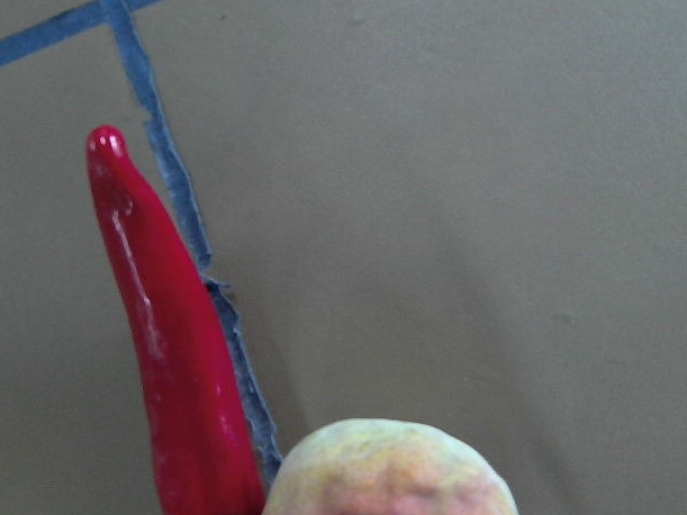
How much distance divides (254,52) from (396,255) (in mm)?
90

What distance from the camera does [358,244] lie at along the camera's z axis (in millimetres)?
181

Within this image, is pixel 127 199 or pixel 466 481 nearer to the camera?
pixel 466 481

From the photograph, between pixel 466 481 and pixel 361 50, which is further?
pixel 361 50

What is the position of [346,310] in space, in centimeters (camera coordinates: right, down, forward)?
(0.1, 1.8, 17.9)

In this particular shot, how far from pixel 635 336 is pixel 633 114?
0.250 ft

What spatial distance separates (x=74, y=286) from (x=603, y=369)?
18.5cm

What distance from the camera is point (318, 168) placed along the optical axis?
0.184 m

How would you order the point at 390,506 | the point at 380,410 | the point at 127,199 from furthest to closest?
the point at 380,410 > the point at 127,199 > the point at 390,506

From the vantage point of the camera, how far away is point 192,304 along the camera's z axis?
0.162 meters

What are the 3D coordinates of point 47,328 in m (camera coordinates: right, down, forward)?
(-0.105, 0.025, 0.186)

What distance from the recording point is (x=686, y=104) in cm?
17.8

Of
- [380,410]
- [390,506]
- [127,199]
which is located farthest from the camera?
[380,410]

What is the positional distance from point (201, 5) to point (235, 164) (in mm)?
62

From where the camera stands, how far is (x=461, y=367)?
6.90 inches

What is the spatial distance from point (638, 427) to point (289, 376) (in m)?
0.116

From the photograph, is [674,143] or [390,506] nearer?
[390,506]

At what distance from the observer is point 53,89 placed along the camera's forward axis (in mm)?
193

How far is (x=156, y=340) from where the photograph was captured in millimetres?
159

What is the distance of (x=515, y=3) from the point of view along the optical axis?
18.5 cm

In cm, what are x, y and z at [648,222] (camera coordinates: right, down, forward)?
(10.3, -1.2, 17.5)

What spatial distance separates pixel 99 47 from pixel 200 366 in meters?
0.125

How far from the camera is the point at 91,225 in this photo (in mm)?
188
